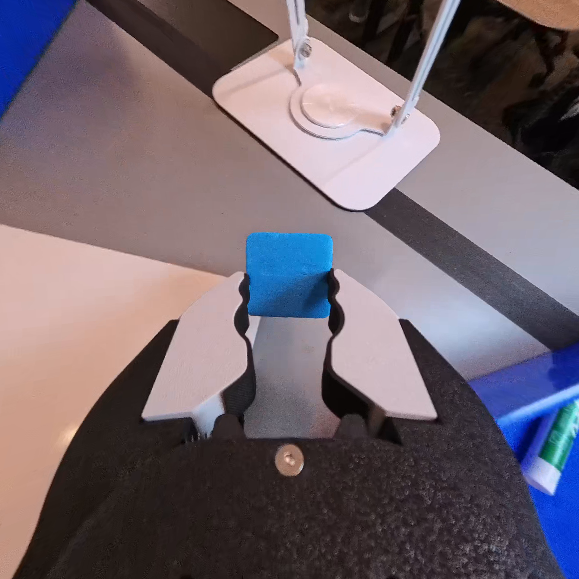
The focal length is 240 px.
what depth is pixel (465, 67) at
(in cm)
Approximately 144.1 cm.
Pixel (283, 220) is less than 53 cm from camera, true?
Yep.
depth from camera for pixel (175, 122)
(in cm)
Approximately 25.7 cm.
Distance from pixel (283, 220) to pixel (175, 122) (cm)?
Approximately 16.2 cm.
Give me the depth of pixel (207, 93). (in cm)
Approximately 27.3 cm.
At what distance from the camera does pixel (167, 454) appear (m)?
Approximately 0.051 m.
